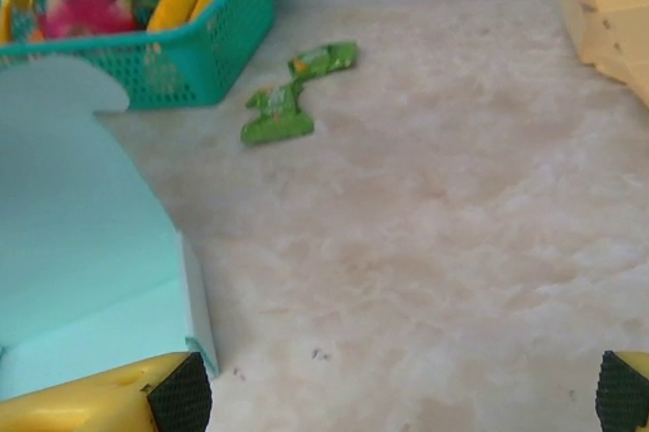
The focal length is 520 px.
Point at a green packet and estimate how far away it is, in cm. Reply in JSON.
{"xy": [331, 58], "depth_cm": 56.1}
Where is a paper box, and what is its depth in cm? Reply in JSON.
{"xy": [92, 289], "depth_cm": 36.6}
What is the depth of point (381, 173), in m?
0.437
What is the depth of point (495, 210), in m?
0.387
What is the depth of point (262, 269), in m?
0.382
